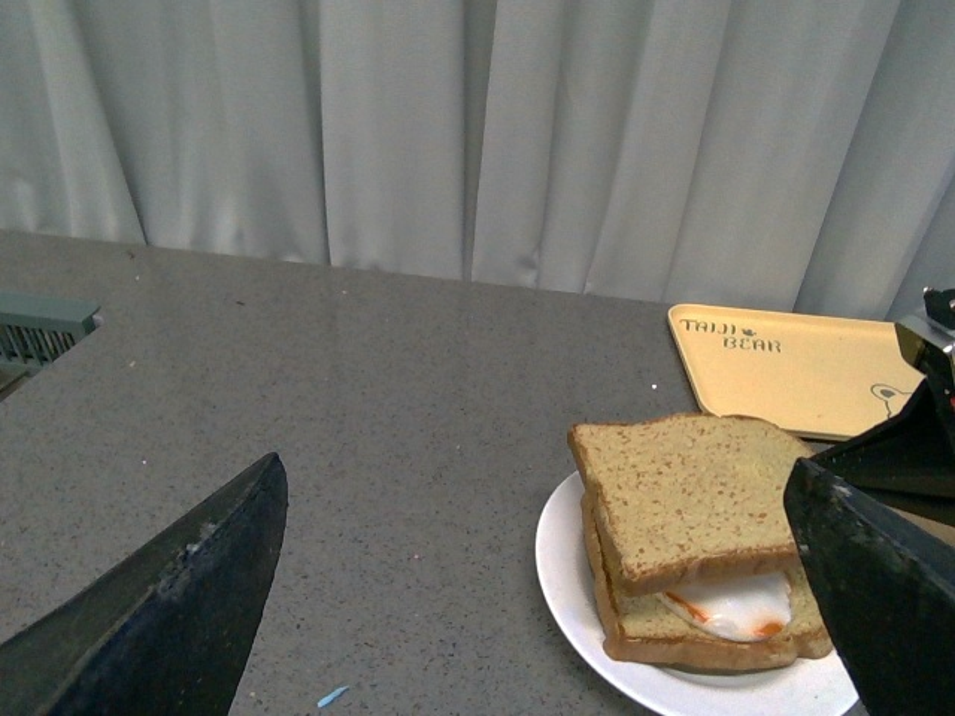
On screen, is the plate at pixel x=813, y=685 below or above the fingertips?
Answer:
In the picture, the plate at pixel x=813, y=685 is below the fingertips.
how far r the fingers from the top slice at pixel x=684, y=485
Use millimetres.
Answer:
Around 282 millimetres to the top slice at pixel x=684, y=485.
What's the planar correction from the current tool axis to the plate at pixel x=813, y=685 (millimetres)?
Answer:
To center the plate at pixel x=813, y=685 on the tool axis, the gripper moves 169 millimetres right and 237 millimetres down.
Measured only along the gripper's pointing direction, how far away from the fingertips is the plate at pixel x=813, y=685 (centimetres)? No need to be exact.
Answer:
Estimated 11 centimetres.
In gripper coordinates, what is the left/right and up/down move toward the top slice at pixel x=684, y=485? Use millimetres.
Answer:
The sideways and vertical offset from the gripper's axis to the top slice at pixel x=684, y=485 is 114 millimetres right and 172 millimetres down.
